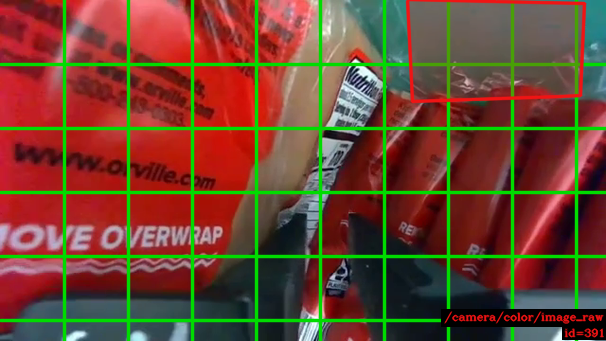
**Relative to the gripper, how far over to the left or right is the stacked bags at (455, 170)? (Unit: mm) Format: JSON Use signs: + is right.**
{"right_mm": 41}

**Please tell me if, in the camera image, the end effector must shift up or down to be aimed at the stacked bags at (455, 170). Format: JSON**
{"answer": "up"}

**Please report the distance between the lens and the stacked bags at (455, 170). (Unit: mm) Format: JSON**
{"answer_mm": 104}

